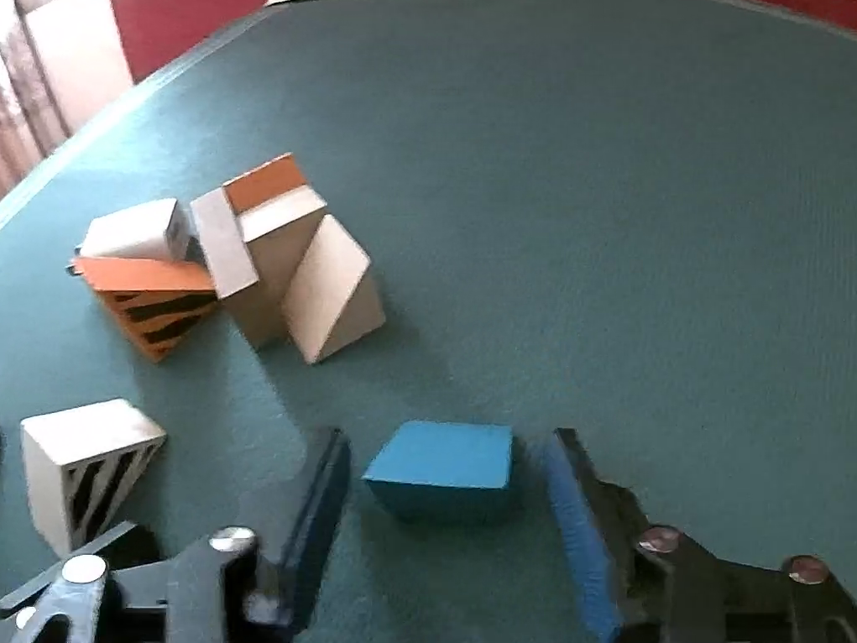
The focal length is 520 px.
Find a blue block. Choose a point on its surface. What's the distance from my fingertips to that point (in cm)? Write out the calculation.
Where the fingertips would meet: at (447, 450), depth ≈ 12.9 cm
Blue block: at (446, 470), depth ≈ 11.0 cm
Forward = object depth - fingertip depth = 11.0 - 12.9 = -1.9 cm
Right of the fingertips ≈ 0.0 cm
Down from the fingertips ≈ -0.1 cm
Total distance = √(forward² + right² + down²) = √((-1.9)² + 0.0² + (-0.1)²) = 1.9 cm
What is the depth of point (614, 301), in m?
0.159
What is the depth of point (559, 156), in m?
0.215
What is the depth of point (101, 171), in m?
0.275
